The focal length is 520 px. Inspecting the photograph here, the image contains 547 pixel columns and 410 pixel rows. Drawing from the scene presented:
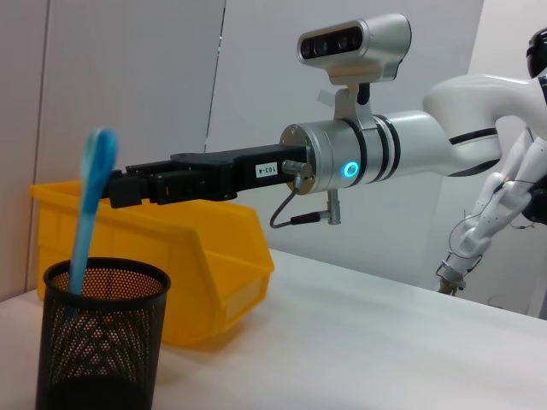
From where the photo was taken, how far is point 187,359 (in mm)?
475

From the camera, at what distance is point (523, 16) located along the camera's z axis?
2188 mm

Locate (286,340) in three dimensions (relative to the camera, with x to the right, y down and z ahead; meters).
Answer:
(0.020, 0.140, 0.546)

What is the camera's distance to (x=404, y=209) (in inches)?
32.82

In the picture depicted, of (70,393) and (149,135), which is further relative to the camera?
(149,135)

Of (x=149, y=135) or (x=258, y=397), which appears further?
(x=149, y=135)

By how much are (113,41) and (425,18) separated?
46.6 centimetres

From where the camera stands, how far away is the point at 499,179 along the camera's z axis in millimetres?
2082

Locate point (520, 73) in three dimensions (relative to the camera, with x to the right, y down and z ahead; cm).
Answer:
(106.8, -57.0, 222.6)

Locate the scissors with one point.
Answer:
(90, 196)

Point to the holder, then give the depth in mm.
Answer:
(102, 333), 324 mm

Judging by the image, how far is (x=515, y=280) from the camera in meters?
2.463

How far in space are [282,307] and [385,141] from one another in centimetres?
28.6

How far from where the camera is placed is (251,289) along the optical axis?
529mm

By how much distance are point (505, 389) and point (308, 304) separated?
0.775 ft

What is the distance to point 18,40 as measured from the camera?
47.5 cm

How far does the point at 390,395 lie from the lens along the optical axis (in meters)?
0.474

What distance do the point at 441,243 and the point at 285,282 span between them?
74.76 inches

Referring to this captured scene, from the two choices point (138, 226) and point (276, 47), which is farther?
point (276, 47)
